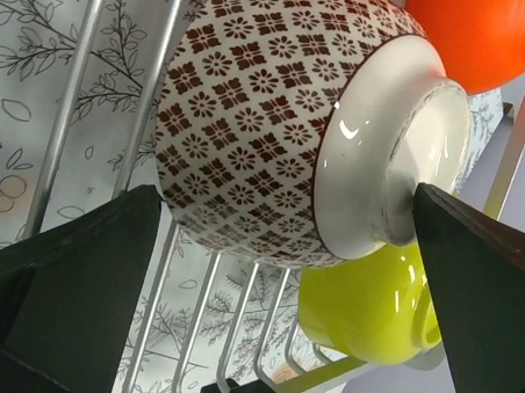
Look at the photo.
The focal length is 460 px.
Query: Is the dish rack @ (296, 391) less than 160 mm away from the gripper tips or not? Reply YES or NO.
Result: YES
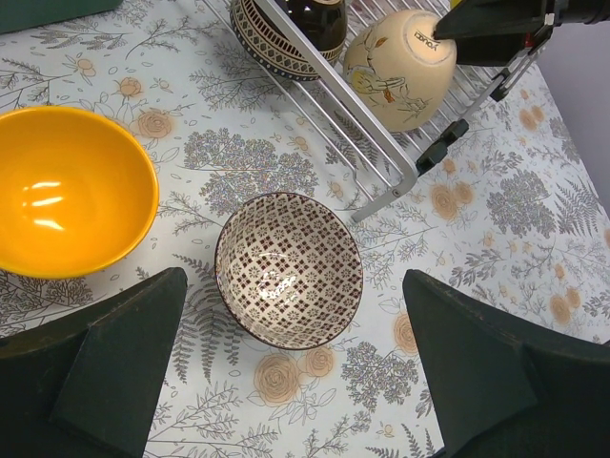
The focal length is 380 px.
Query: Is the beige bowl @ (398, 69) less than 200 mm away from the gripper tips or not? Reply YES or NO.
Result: NO
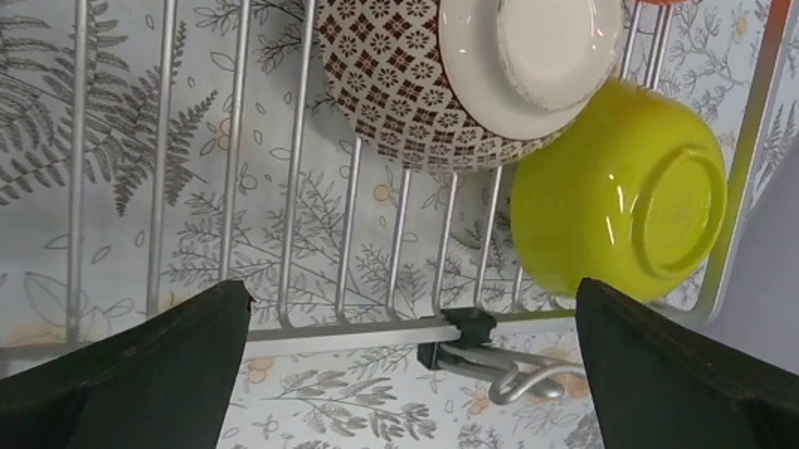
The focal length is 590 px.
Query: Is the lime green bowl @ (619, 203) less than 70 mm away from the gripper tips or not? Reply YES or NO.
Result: NO
